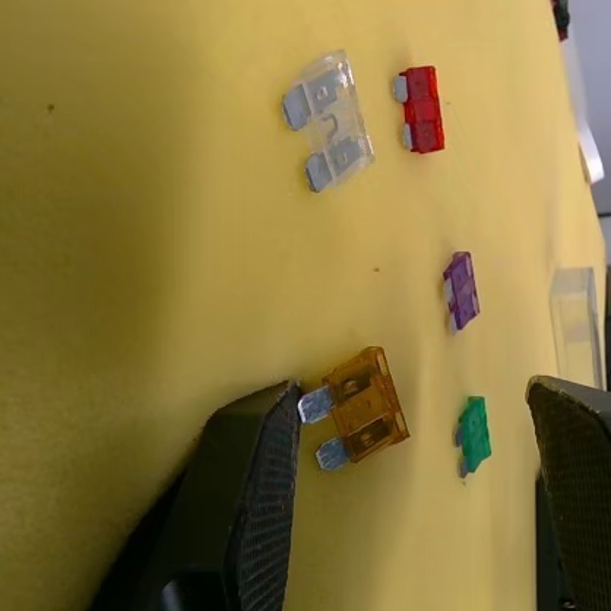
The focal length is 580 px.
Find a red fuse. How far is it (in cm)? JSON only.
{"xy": [414, 86], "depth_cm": 13.6}
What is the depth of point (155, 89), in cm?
7.1
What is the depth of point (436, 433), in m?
0.15
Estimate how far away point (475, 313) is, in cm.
17.3
